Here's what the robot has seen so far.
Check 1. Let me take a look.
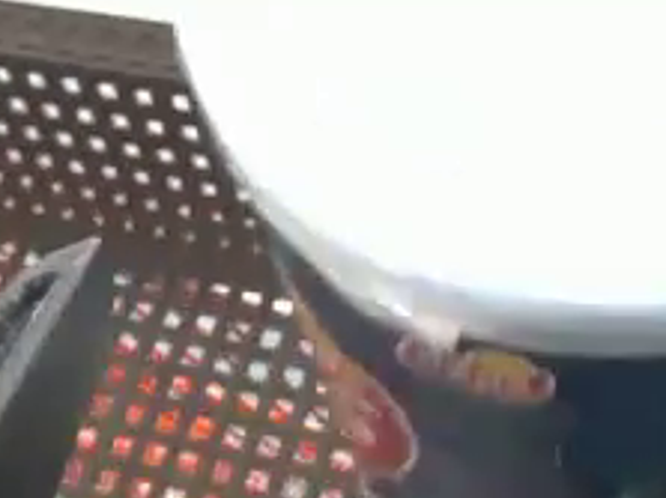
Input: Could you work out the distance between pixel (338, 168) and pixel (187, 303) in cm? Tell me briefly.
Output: Just about 22.8cm.
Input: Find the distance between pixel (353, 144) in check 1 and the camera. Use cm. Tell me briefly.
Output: Somewhere near 9.0cm.
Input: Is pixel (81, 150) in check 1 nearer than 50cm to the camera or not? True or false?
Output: true
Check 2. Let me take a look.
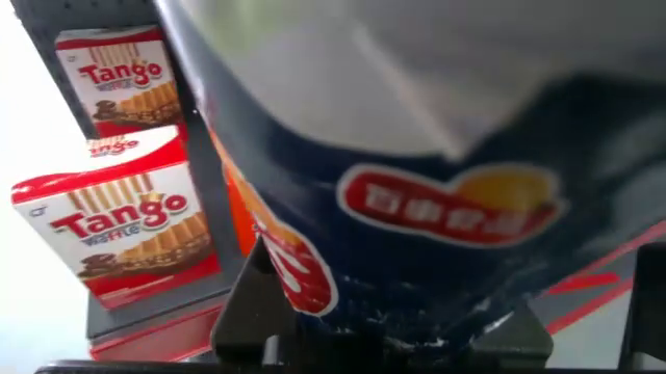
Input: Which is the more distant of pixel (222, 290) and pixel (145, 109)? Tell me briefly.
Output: Pixel (145, 109) sits farther back.
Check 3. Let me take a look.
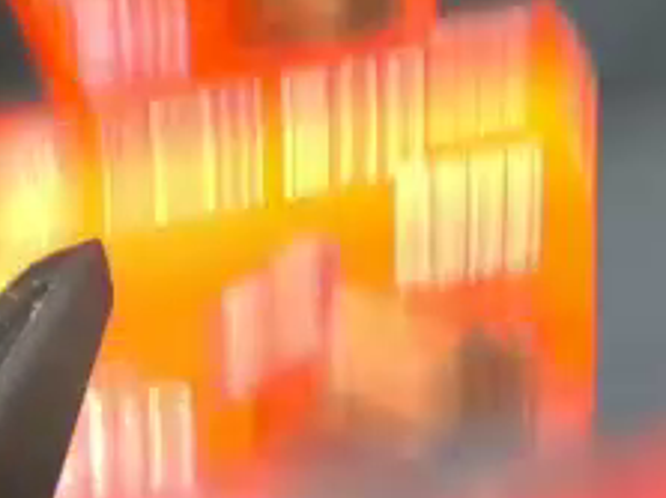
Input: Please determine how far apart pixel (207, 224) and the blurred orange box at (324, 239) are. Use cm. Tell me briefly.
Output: Roughly 2.5cm in a straight line.
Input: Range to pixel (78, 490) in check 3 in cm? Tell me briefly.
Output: 27.5cm or so.
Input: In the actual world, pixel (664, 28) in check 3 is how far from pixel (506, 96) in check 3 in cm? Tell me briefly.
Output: About 23.9cm apart.
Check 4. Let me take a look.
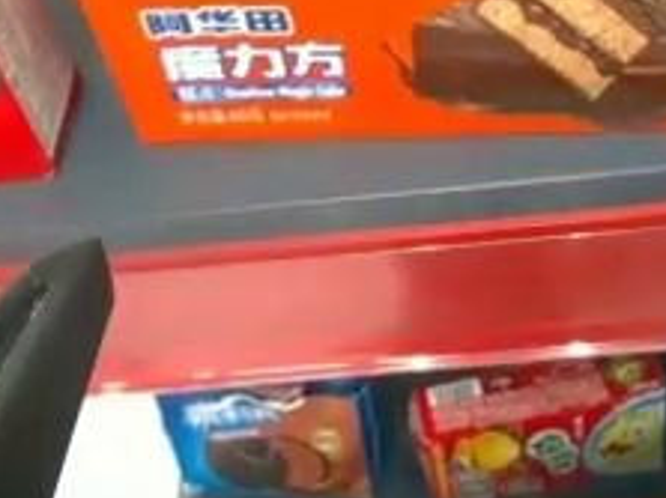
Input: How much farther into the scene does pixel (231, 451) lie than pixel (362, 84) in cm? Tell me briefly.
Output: Pixel (231, 451) is 34.4cm farther back.
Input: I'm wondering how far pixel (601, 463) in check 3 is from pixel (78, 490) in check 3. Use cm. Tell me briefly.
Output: Roughly 14.6cm in a straight line.
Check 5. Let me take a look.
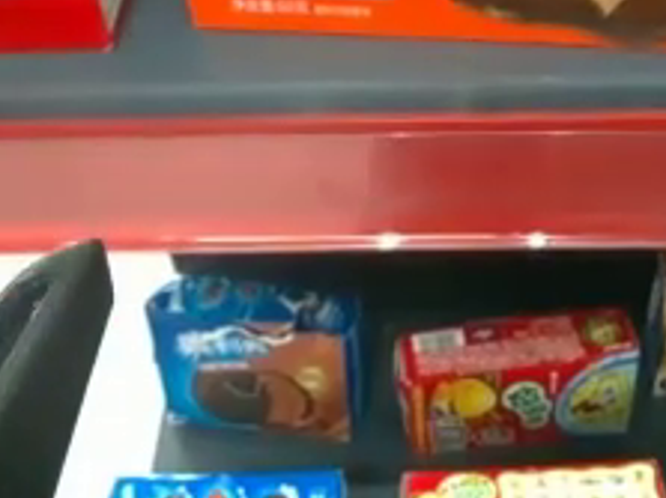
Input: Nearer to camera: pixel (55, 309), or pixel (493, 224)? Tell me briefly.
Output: It's pixel (55, 309).
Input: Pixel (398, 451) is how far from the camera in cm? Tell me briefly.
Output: It's 63.0cm away.
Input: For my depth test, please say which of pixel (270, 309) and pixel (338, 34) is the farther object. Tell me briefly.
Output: It's pixel (270, 309).
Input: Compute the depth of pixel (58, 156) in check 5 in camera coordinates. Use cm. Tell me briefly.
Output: Close to 29.4cm.
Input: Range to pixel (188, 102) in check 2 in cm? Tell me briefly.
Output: Depth: 48.1cm.
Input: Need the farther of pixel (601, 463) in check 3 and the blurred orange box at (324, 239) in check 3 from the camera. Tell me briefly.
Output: Pixel (601, 463) in check 3, it's more distant.
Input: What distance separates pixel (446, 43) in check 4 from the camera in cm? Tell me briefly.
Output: The depth is 24.0cm.
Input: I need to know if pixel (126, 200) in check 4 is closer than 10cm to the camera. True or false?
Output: false
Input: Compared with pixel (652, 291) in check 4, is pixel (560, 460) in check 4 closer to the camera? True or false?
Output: false
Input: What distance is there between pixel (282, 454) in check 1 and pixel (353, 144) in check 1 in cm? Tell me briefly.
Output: Roughly 20.7cm in a straight line.
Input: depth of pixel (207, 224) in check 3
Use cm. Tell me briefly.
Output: About 21.2cm from the camera.
